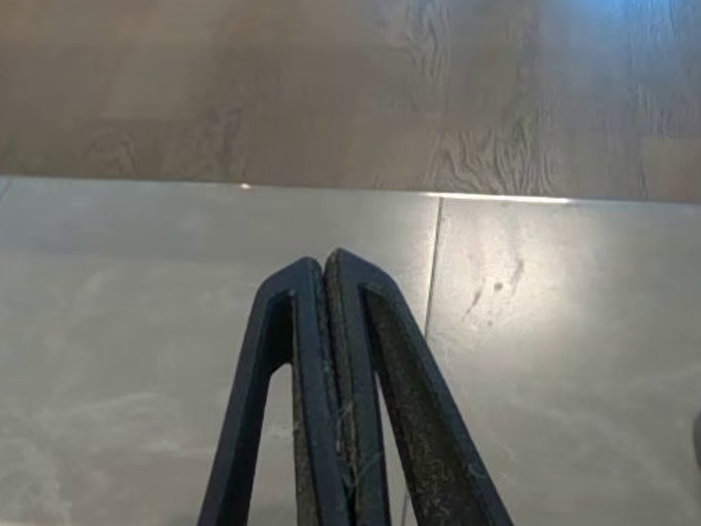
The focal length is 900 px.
Find the depth of the spot at pixel column 54, row 178.
1.195m.
i need the depth for the spot at pixel column 618, row 385
0.927m.
What's the difference between how far the spot at pixel column 375, row 170 is and how far the spot at pixel column 185, row 336 is from the camera?
0.193m.
So how far away from us is the spot at pixel column 604, row 412 in this picture?
0.902m.
